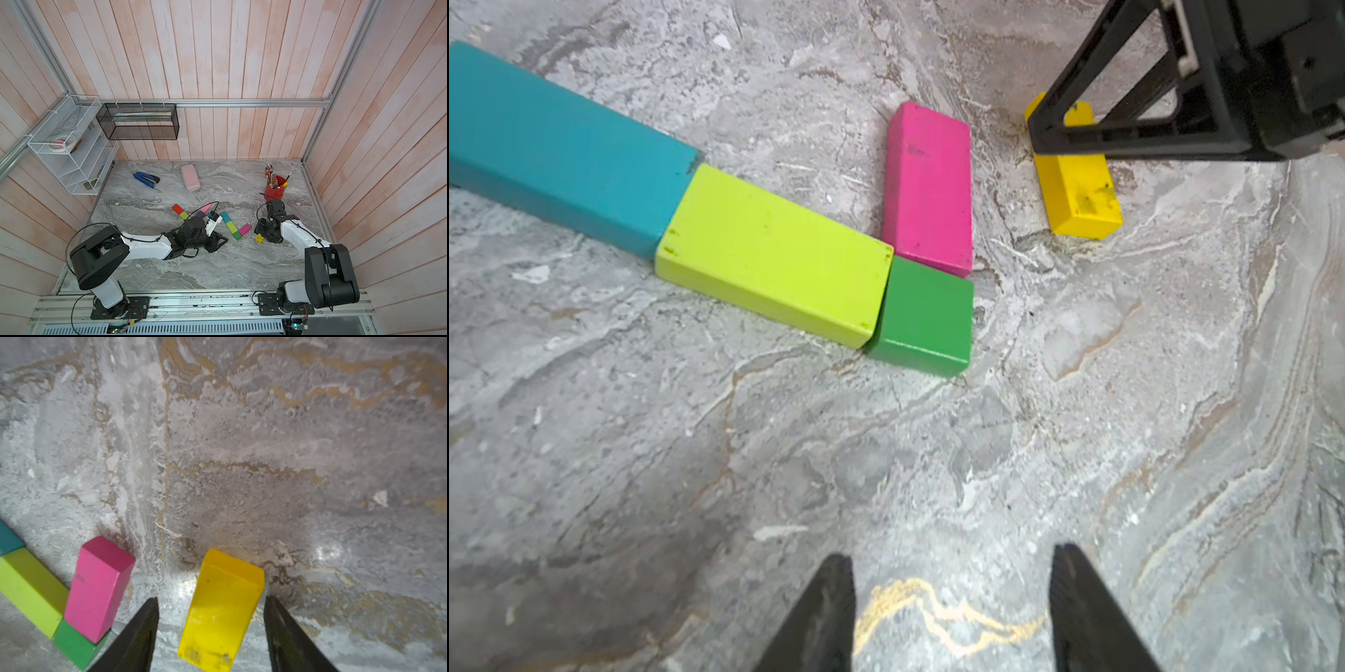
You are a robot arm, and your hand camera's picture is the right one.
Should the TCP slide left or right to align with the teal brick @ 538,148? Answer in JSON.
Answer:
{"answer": "left"}
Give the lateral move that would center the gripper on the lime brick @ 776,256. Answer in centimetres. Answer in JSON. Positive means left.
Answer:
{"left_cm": 4.9}
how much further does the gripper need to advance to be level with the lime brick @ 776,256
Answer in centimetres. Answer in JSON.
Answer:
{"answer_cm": 6.7}
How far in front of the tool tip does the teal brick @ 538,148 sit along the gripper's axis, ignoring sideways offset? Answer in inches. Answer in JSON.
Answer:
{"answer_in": 2.4}
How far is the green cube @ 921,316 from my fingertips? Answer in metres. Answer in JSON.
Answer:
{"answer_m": 0.074}
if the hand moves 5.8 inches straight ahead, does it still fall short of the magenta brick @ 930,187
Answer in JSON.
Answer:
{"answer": false}
